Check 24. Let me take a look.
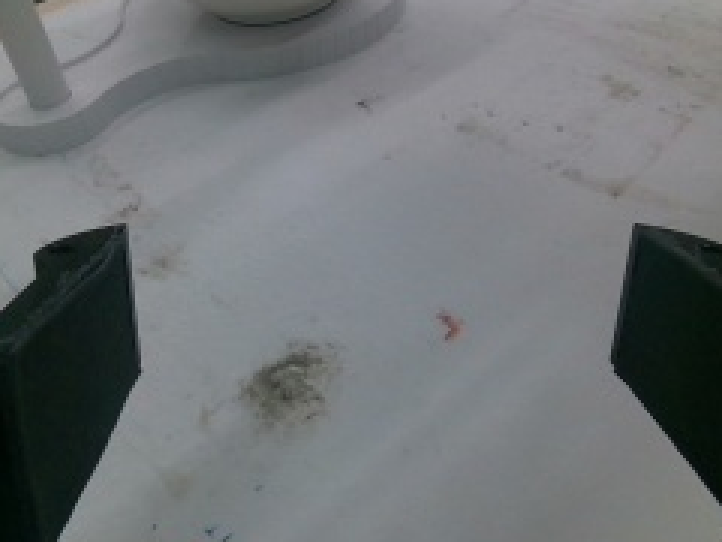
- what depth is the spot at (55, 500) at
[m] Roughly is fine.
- 0.08 metres.
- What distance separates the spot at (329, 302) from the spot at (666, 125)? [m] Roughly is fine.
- 0.17 metres.
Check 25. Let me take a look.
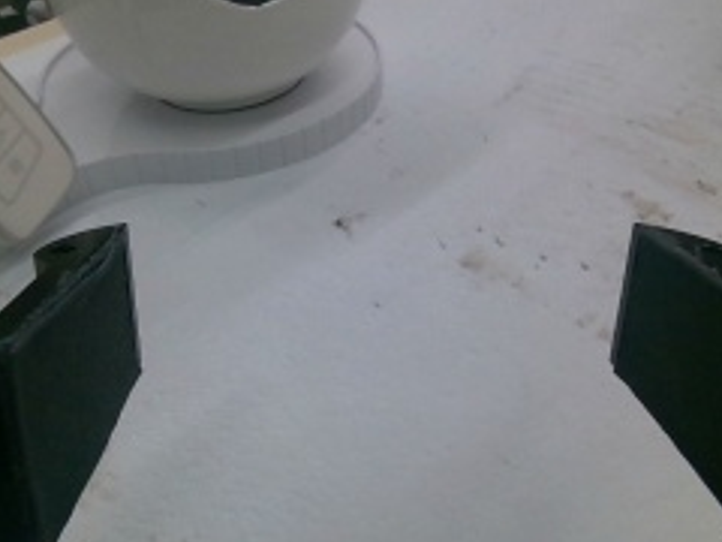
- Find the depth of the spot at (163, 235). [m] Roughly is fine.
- 0.25 metres.
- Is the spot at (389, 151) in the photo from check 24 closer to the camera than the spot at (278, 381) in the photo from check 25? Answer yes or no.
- No.
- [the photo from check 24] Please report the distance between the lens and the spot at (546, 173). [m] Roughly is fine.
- 0.27 metres.
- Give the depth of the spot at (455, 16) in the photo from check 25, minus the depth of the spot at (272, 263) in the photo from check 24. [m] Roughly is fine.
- 0.16 metres.
